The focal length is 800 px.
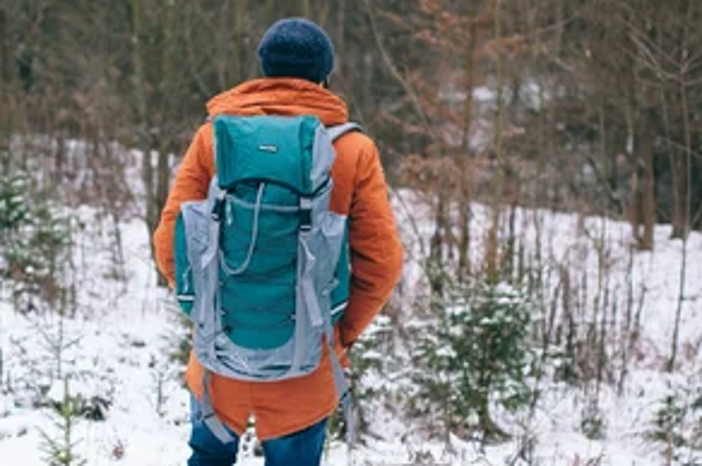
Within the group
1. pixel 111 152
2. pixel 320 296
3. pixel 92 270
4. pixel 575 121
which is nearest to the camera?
pixel 320 296

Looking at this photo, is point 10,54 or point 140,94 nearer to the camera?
point 140,94

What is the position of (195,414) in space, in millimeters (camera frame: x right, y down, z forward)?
(-482, 564, 2407)

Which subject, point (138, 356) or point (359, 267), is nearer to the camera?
point (359, 267)

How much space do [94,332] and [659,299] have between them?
23.6 ft

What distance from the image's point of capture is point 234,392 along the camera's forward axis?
2.37m

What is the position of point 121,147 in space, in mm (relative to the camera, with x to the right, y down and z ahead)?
(-3662, -1348, 12649)

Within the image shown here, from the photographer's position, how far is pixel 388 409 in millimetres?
5727

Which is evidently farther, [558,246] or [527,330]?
[558,246]

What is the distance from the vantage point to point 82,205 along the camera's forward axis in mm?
11013

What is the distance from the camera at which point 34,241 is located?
309 inches

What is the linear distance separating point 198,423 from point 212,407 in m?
0.07

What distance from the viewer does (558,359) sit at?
277 inches

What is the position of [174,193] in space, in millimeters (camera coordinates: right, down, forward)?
(-539, -119, 2419)

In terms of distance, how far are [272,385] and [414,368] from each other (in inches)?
136

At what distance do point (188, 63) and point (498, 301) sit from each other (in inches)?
217

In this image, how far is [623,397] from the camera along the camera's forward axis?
270 inches

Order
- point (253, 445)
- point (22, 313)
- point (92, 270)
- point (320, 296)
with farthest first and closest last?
point (92, 270) > point (22, 313) > point (253, 445) > point (320, 296)

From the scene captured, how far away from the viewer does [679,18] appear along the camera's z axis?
35.1 feet

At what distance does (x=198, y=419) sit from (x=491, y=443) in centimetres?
347

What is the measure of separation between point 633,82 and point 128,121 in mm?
7956

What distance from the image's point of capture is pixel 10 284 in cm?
746

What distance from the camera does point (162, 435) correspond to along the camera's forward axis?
15.3 feet
